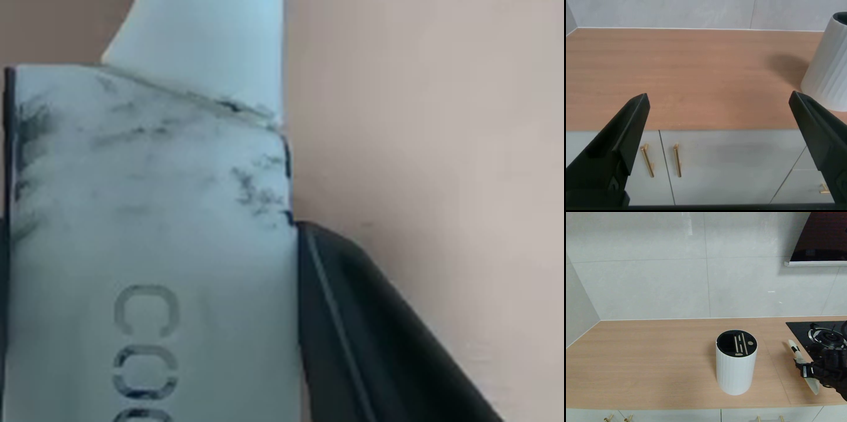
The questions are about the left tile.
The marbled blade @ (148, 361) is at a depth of 11.5 centimeters.
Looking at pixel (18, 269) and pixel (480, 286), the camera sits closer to pixel (18, 269).
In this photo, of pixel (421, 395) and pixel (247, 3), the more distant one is pixel (247, 3).
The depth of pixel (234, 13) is 13.6 centimeters.
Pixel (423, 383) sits 10.4 centimeters from the camera.
